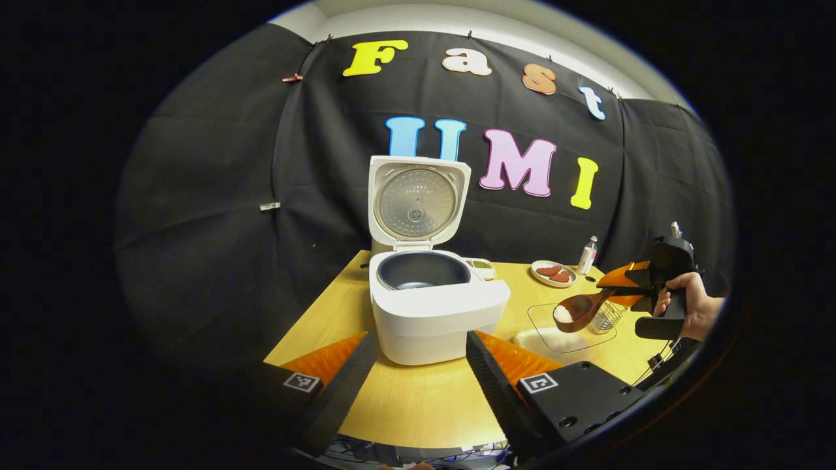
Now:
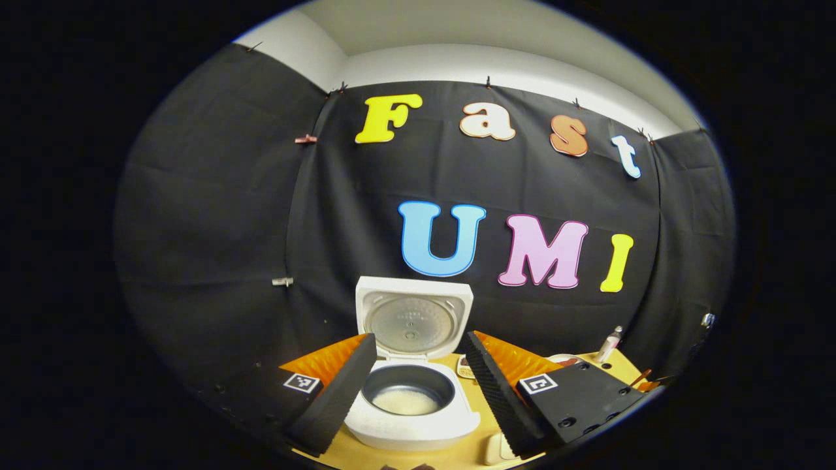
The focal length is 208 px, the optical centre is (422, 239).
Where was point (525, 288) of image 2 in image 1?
[504, 192]
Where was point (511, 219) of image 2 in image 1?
[488, 132]
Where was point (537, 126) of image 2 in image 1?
[511, 69]
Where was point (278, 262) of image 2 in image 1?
[265, 188]
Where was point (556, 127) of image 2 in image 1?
[528, 71]
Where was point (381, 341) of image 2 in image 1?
[389, 224]
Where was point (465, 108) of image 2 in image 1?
[447, 51]
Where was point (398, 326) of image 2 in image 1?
[405, 204]
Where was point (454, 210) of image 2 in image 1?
[438, 123]
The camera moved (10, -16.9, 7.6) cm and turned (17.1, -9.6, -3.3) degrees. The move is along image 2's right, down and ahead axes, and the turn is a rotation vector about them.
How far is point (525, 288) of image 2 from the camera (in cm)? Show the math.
In image 1: (504, 192)
Lens distortion: too large to triangulate
Estimated depth ≈ 70.9 cm
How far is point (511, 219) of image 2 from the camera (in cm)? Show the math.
In image 1: (488, 132)
Lens distortion: too large to triangulate
Estimated depth ≈ 72.3 cm
